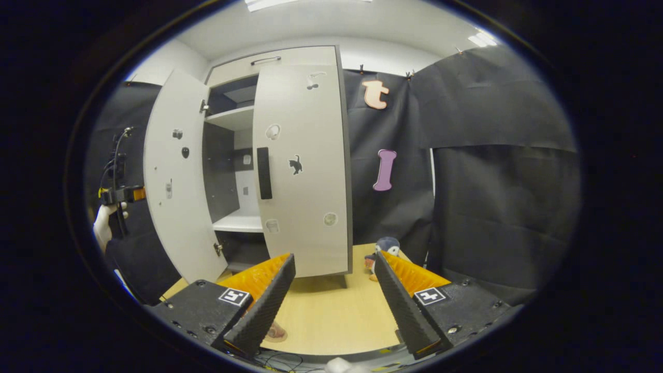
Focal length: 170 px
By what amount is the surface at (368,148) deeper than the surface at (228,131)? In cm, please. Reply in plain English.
The gap is 39.7 cm.

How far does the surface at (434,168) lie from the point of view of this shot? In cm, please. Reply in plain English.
Around 98.8 cm.

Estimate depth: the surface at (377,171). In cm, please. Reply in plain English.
105.4 cm, roughly.

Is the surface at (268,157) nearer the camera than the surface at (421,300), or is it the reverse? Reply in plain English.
The surface at (421,300) is closer.

